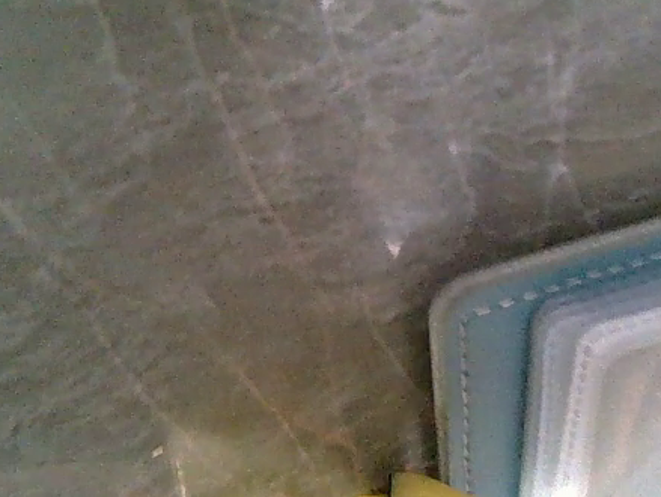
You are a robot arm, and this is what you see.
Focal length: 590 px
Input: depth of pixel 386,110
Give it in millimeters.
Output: 62 millimetres
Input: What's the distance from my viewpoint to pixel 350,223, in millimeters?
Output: 67 millimetres
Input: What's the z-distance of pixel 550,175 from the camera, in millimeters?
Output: 71 millimetres
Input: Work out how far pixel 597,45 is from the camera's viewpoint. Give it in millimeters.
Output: 64 millimetres
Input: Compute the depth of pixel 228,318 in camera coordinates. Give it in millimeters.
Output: 69 millimetres
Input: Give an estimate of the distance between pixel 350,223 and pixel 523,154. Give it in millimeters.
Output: 22 millimetres
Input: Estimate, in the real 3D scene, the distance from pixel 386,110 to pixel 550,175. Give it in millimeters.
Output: 23 millimetres
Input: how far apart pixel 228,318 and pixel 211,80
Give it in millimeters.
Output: 26 millimetres
